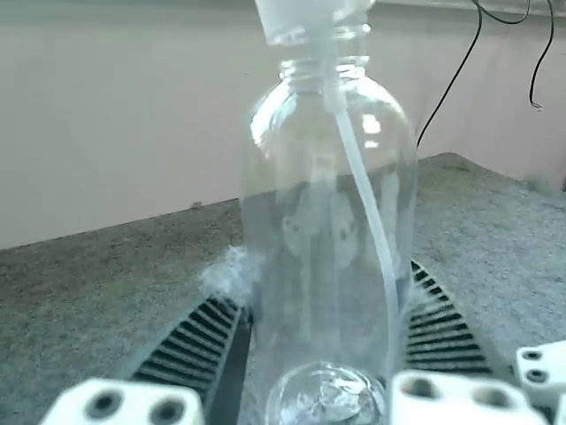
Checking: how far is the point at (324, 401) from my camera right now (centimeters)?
approximately 11.9 centimeters

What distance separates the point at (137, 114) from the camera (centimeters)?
approximately 40.2 centimeters

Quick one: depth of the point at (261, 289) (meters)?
approximately 0.119 meters

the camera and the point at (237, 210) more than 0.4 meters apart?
yes

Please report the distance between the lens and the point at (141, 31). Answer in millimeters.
approximately 375 millimeters

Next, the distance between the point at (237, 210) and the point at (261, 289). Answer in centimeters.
approximately 37.8 centimeters

